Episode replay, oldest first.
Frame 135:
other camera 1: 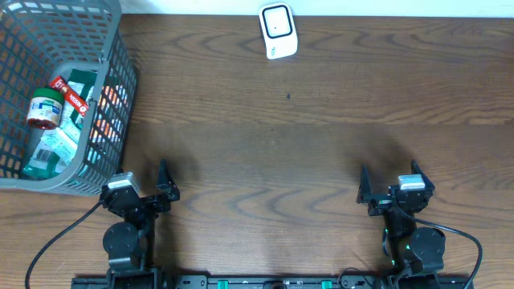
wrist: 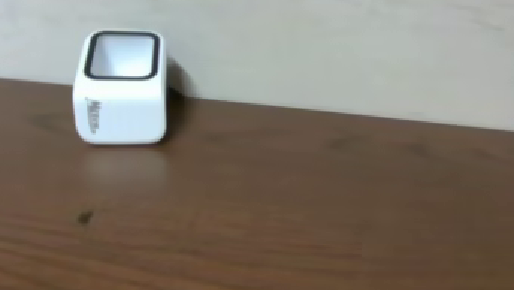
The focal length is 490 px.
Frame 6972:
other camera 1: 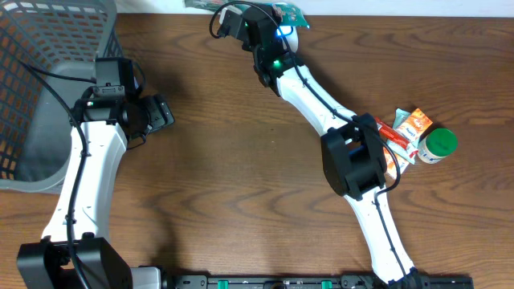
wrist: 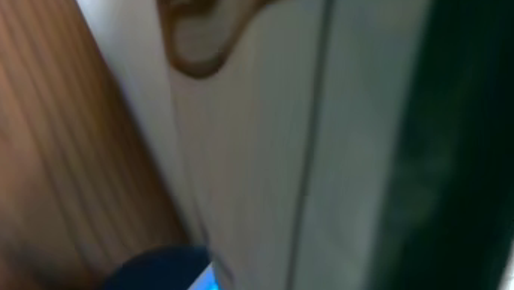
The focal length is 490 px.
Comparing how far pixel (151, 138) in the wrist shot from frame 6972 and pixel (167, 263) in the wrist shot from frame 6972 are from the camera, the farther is pixel (151, 138) in the wrist shot from frame 6972.
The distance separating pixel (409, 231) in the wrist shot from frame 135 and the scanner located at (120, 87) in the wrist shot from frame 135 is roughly 30.1 centimetres.
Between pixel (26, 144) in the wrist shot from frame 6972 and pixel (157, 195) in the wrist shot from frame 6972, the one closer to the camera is pixel (26, 144) in the wrist shot from frame 6972.
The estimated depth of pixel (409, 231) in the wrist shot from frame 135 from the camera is 40.2 centimetres.
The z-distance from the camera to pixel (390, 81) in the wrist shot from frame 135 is 57.5 centimetres.
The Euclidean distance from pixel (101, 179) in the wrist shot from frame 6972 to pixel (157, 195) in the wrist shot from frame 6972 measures 3.5 centimetres.
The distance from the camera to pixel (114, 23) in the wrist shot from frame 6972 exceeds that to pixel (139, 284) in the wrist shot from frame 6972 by 6.3 centimetres.
